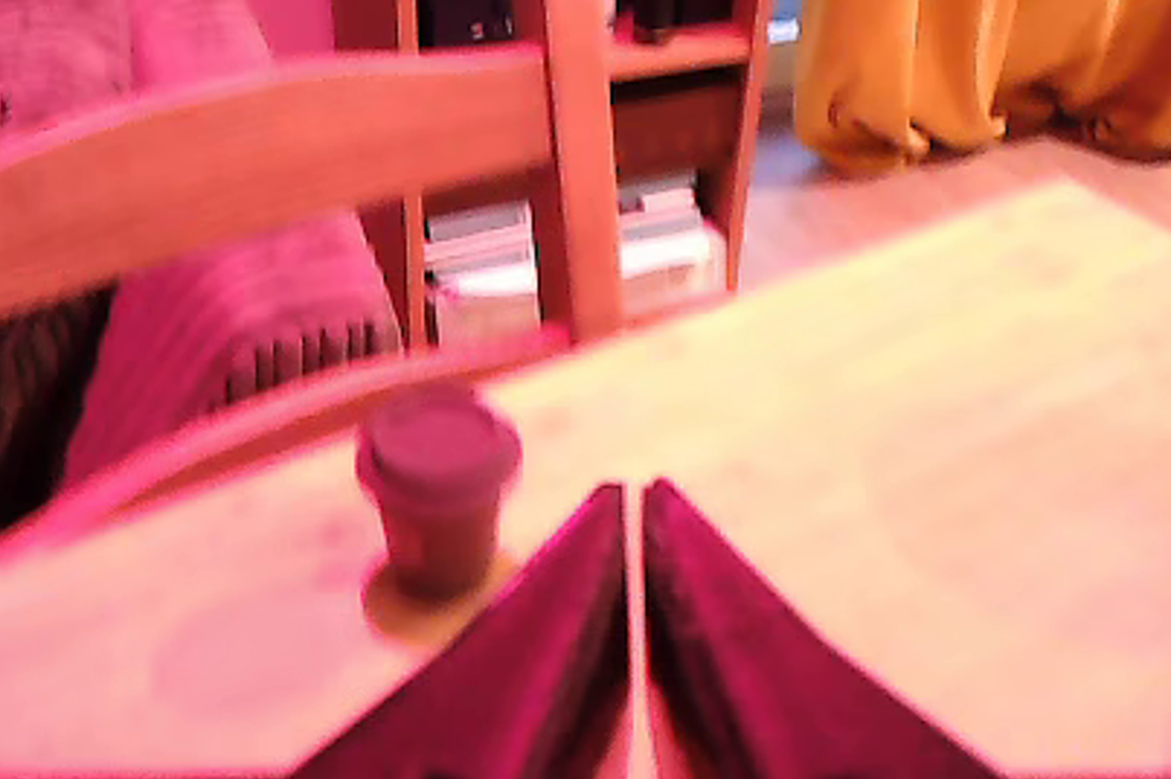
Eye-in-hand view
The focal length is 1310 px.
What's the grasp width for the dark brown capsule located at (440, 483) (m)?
0.031 m
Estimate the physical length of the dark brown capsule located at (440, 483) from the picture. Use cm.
4.6 cm
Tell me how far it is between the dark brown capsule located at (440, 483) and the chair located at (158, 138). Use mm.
232 mm
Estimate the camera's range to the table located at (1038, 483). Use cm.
34.1 cm
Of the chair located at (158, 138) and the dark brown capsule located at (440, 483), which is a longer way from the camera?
The chair
